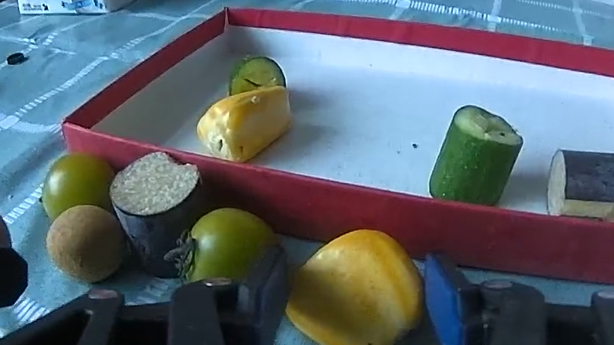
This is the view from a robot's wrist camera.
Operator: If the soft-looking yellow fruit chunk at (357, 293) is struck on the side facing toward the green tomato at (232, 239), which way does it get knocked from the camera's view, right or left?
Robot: right
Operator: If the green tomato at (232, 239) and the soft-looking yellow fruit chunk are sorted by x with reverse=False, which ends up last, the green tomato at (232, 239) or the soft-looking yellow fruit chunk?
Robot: the soft-looking yellow fruit chunk
